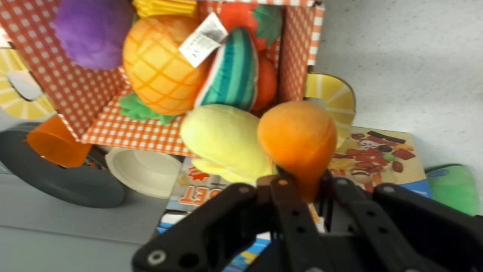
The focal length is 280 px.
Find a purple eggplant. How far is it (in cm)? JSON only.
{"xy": [94, 32], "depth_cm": 24.0}
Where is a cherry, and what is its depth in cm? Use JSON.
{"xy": [240, 17], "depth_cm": 23.0}
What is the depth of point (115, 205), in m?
0.589
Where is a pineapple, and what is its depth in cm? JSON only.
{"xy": [166, 64], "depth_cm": 23.0}
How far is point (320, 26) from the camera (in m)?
0.185
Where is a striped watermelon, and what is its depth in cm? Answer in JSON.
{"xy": [234, 71], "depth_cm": 22.5}
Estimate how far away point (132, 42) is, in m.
0.232
